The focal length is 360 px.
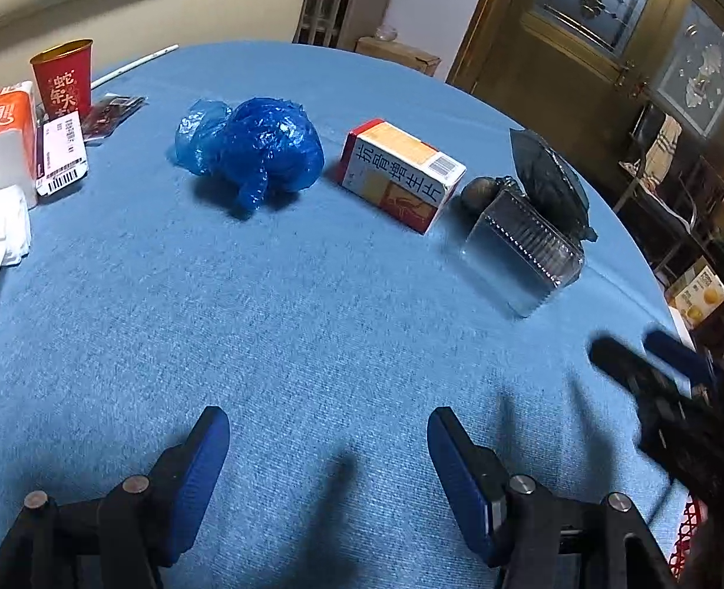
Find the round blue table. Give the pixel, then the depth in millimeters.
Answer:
[302, 340], 180 millimeters

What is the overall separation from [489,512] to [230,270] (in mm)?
175

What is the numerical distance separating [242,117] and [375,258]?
0.123m

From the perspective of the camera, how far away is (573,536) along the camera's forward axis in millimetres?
61

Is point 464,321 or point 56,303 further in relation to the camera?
point 464,321

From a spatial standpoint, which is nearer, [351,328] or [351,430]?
[351,430]

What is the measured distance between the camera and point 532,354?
22.2cm

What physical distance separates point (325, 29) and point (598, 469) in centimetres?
216.0

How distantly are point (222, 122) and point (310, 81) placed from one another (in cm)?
24.9

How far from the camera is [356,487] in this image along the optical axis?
0.463 ft

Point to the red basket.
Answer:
[686, 540]

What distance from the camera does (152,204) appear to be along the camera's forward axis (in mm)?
209

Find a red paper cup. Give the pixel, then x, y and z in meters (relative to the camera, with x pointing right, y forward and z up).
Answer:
[63,76], at (-0.269, 0.205, 0.216)

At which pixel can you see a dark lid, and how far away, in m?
[550,183], 0.224 m

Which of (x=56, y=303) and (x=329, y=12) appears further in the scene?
(x=329, y=12)

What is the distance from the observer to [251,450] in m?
0.138

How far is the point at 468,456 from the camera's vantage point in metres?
0.088

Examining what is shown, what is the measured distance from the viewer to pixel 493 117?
1.798 feet

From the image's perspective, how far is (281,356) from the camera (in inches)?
6.71

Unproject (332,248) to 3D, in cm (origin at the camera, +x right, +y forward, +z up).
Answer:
(-1.8, 22.6, 2.9)

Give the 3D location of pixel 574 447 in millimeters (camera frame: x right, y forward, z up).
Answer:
(137, 186, -92)

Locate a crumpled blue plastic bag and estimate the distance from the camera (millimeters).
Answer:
(255, 148), 192 millimeters
